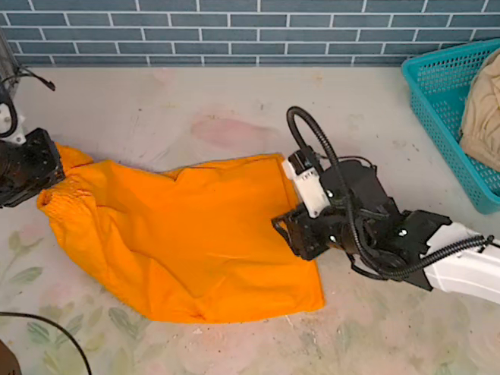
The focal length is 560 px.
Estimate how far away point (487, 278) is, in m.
0.553
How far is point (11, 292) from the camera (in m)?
0.917
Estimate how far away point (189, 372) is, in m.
0.835
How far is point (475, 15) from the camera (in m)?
1.188
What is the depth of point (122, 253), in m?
0.828
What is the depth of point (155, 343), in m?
0.866
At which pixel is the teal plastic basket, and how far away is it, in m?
(438, 81), 1.167 m
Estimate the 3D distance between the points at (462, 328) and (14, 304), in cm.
71.6
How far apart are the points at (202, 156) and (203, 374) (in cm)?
41.0
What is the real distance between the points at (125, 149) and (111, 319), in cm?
34.0
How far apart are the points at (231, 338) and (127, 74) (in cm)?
63.3
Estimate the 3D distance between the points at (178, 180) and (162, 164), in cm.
9.2
